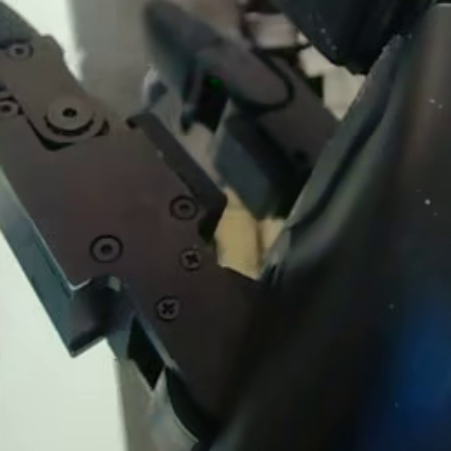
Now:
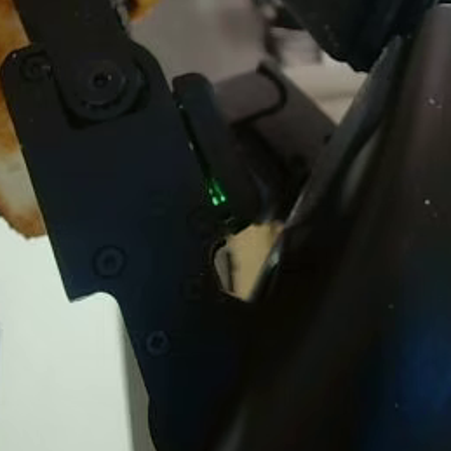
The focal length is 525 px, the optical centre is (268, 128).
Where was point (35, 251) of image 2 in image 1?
hidden
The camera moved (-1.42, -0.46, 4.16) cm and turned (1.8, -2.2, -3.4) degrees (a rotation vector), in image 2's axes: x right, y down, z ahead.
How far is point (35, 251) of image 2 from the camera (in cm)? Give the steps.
Match in image 1: hidden, so can't triangulate
Depth by eye ~ 47.7 cm
